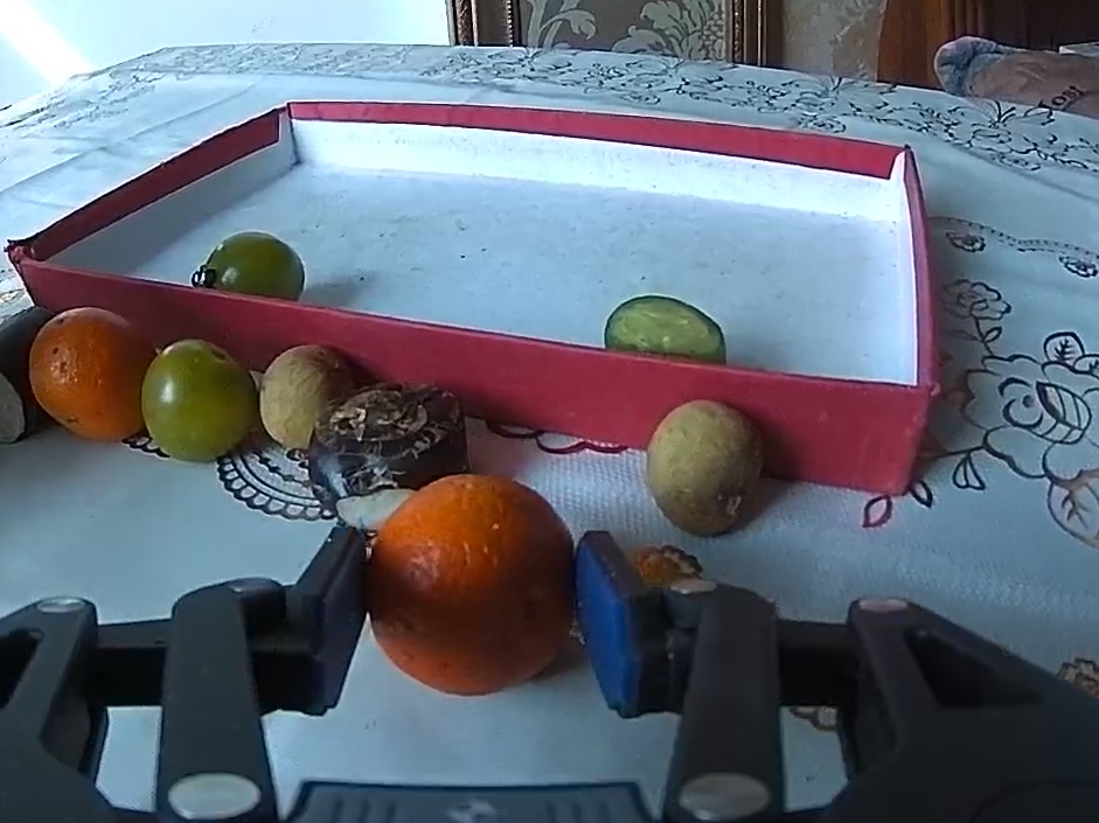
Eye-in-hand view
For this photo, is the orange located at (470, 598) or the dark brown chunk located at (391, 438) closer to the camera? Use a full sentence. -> Between the orange located at (470, 598) and the dark brown chunk located at (391, 438), the one that comes first in depth is the orange.
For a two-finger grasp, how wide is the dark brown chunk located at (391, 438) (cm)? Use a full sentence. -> The dark brown chunk located at (391, 438) is approximately 3.9 cm in width.
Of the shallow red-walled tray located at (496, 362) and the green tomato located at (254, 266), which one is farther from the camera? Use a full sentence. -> Comparing the green tomato located at (254, 266) with the shallow red-walled tray located at (496, 362), the object at greater depth is the green tomato.
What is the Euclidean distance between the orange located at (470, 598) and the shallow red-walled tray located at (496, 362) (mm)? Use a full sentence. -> The real-world distance between the orange located at (470, 598) and the shallow red-walled tray located at (496, 362) is approximately 106 mm.
